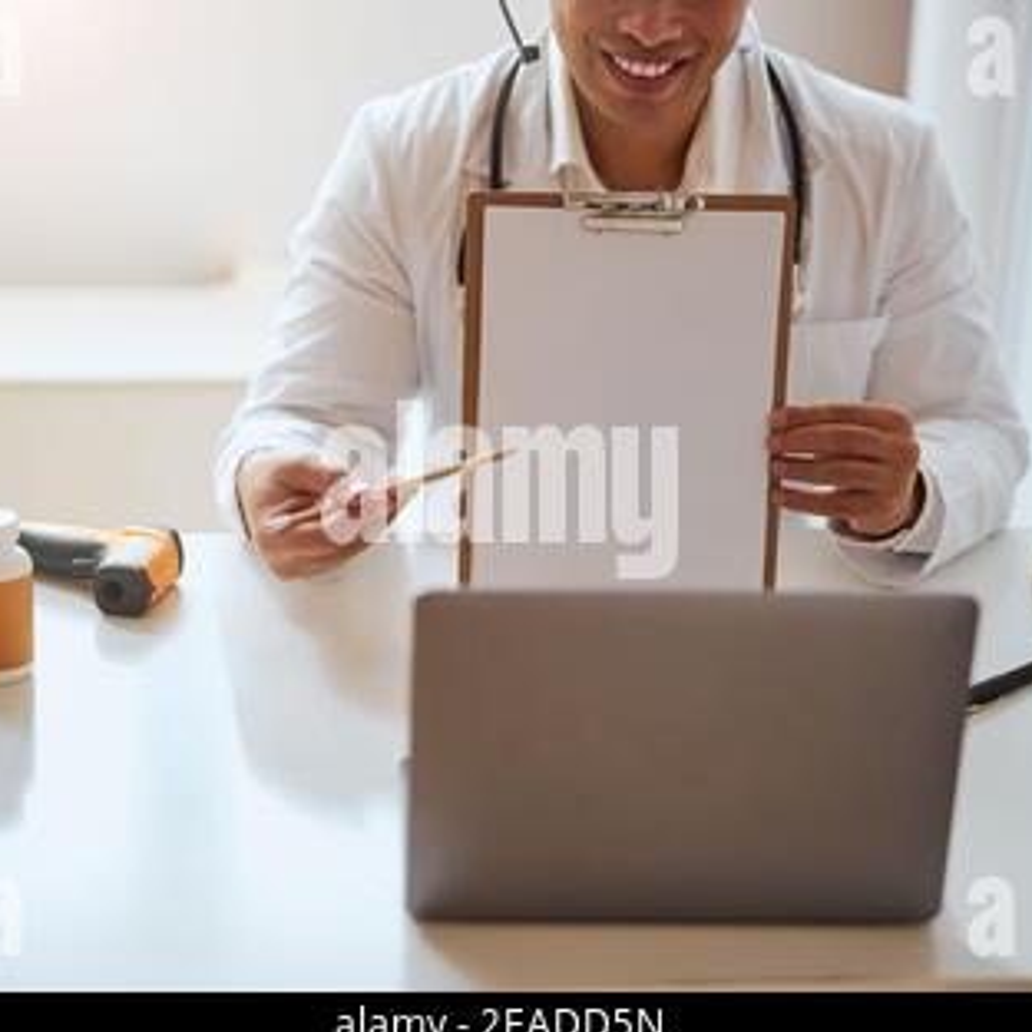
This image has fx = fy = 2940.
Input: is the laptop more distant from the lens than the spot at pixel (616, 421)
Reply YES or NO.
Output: NO
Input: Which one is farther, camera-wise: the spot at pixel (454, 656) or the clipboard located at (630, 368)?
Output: The more distant is the clipboard located at (630, 368).
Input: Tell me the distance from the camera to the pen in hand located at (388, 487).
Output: About 2.07 m from the camera.
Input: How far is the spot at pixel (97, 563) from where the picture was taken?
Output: 2.17 m, roughly.
